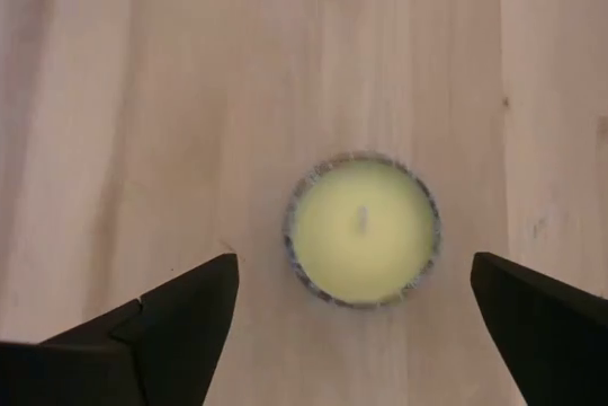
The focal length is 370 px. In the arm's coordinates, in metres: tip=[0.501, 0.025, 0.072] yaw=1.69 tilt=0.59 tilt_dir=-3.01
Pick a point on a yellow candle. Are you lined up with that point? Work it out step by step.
Yellow candle: pixel (364, 229)
Spot straight below the gripper: (347, 273)
Error right in the image ≈ 0.007 m
Error up in the image ≈ 0.017 m
Image right, in the arm's axes = (cos(yaw), sin(yaw)) = (cos(1.69), sin(1.69)) = (-0.119, 0.993)
Image up, in the arm's axes = (-sin(yaw), cos(yaw)) = (-0.993, -0.119)
Move = error right × image right + error up × image up = 0.007 × (-0.119, 0.993) + 0.017 × (-0.993, -0.119) = (-0.018, 0.005) m
Target = tip + move = (0.501, 0.025) + (-0.018, 0.005) = (0.483, 0.030) m
Distance to move = √((-0.018)² + 0.005²) = 0.019 m
Lined up (within 0.02 m)? 0.019 < 0.02, so yes
